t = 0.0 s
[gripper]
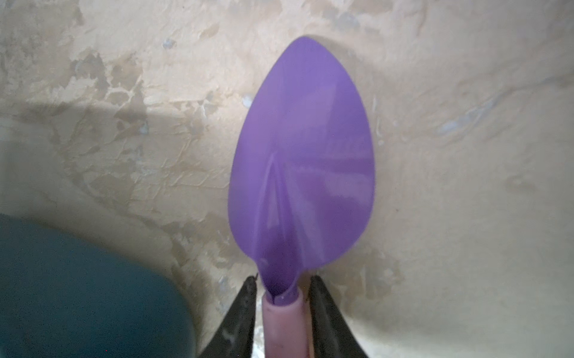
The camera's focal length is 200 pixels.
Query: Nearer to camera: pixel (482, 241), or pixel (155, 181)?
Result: Pixel (482, 241).
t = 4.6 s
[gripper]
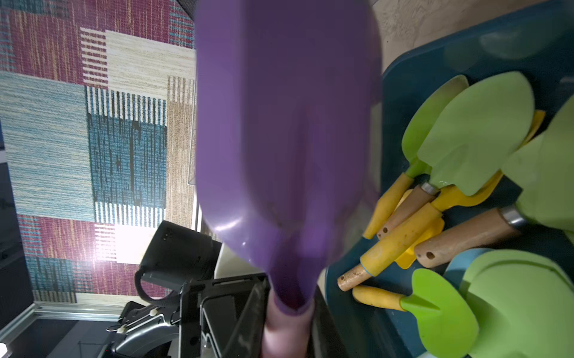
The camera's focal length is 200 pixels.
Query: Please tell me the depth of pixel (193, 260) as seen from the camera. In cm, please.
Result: 21.9 centimetres.
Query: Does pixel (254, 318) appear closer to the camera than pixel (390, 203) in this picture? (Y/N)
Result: Y.
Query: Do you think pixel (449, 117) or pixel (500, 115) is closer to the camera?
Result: Pixel (500, 115).
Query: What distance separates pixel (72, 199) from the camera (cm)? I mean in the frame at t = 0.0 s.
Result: 15.1 centimetres.
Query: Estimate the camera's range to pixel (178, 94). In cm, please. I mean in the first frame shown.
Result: 12.6 centimetres.
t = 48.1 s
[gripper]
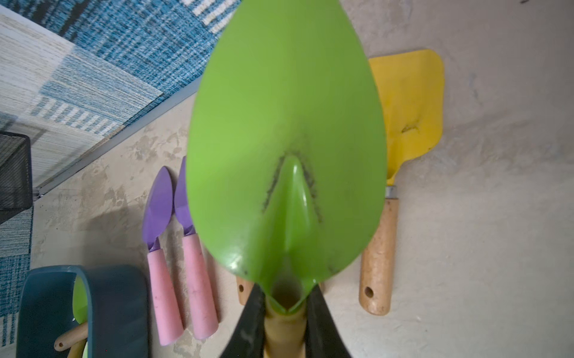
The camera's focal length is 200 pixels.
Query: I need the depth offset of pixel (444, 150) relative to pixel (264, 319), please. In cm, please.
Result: 7.6 centimetres.
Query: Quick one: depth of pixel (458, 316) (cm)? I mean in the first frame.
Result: 8.4 centimetres.
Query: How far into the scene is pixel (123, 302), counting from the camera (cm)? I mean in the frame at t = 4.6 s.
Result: 74.7 centimetres.
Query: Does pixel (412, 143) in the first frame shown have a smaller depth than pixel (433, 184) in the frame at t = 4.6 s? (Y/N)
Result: Y.
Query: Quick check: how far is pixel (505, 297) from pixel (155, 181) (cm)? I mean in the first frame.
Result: 18.3 centimetres.
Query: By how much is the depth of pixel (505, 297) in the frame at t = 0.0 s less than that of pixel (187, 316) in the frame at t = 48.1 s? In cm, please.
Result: 17.1 centimetres.
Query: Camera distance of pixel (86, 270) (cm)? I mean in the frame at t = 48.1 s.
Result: 23.9 centimetres.
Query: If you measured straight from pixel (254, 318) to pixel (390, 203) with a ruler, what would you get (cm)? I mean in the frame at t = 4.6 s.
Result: 26.2 centimetres.
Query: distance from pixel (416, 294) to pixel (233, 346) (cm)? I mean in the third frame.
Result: 15.0 centimetres.
